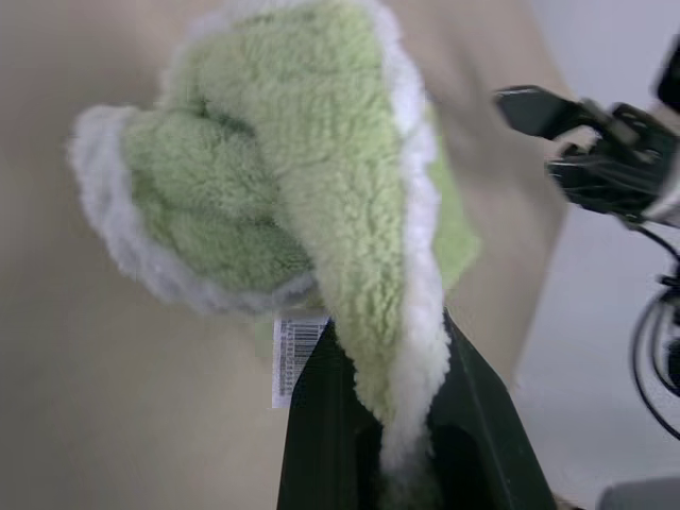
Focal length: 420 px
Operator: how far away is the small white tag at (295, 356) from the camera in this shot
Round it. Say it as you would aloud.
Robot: nine centimetres
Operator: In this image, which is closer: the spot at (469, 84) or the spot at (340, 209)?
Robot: the spot at (340, 209)
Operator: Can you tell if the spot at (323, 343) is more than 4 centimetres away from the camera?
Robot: yes
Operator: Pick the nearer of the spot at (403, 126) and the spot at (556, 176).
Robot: the spot at (403, 126)
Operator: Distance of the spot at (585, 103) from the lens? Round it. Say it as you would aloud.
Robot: twenty-seven centimetres
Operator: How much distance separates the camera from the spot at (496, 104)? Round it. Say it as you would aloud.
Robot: twenty-six centimetres
